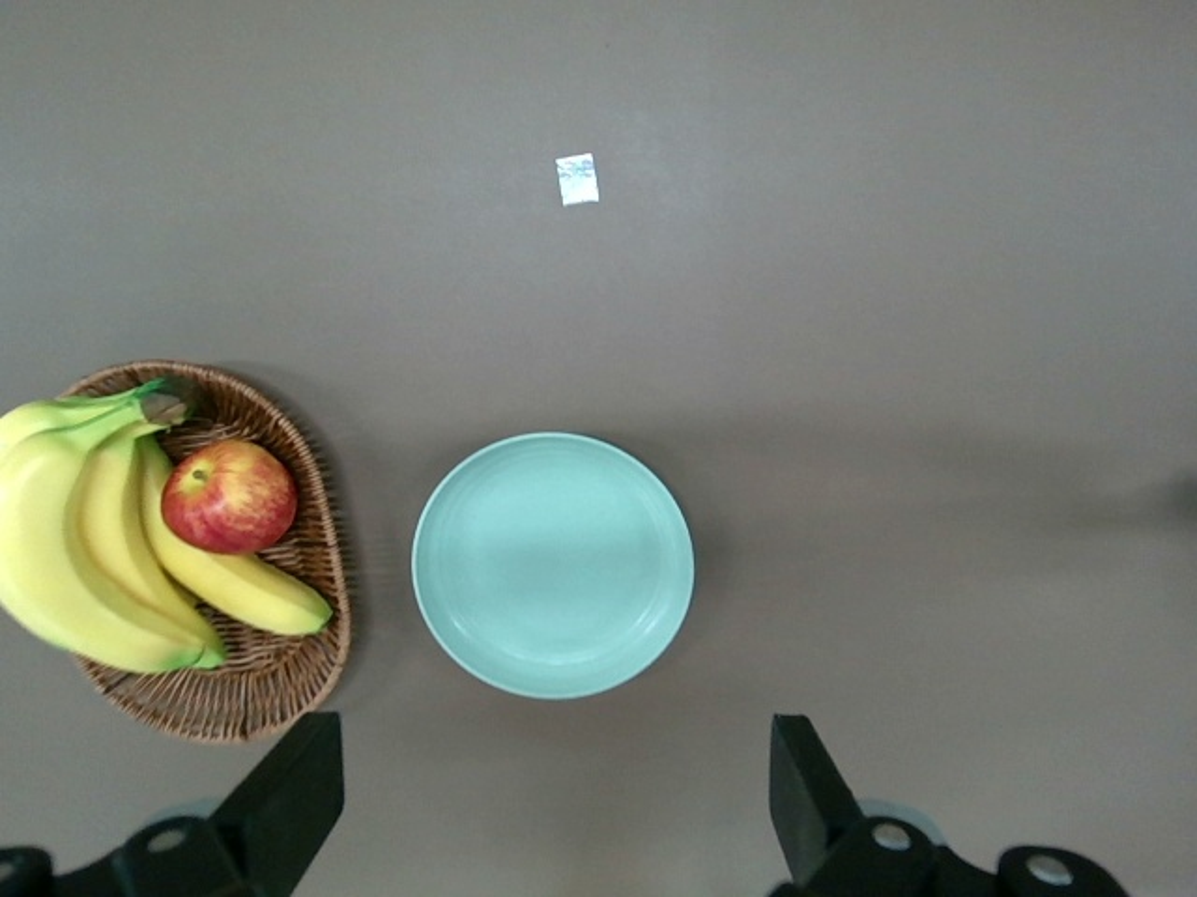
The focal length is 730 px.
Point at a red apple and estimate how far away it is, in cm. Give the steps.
Position in the image: (230, 499)
Edge pixels: (229, 440), (229, 552)
Apparent size = 552 - 440 = 112 px
Real size ≈ 7.1 cm
Depth = focal length · real size / apparent size = 730 · 7.1 / 112 = 46.3 cm
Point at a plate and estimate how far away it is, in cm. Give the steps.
Position in the image: (550, 552)
Edge pixels: (412, 566), (692, 566)
Apparent size = 692 - 412 = 280 px
Real size ≈ 19.7 cm
Depth = focal length · real size / apparent size = 730 · 19.7 / 280 = 51.4 cm
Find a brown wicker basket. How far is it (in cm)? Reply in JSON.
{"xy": [275, 677], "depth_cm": 54.2}
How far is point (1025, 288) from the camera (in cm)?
48.8
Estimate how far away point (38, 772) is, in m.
0.575
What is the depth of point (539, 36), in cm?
45.4
